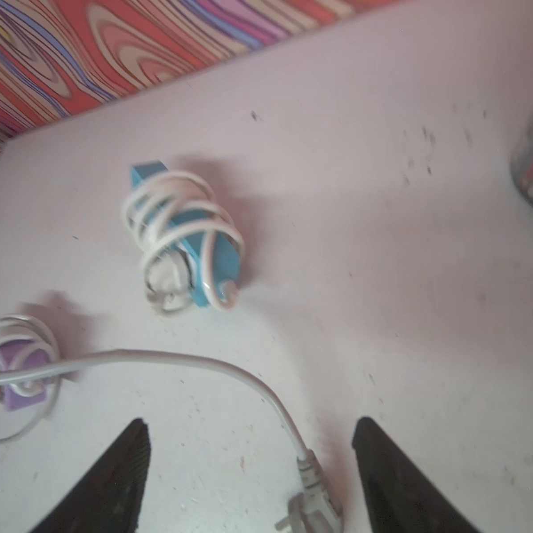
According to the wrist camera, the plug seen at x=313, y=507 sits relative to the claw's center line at 12.7cm down.
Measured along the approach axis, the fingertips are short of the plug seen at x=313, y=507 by 4.5cm.
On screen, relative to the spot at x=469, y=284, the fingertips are lower.
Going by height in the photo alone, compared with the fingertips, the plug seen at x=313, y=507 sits lower.
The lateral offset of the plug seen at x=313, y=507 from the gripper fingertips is 4.1cm to the right.
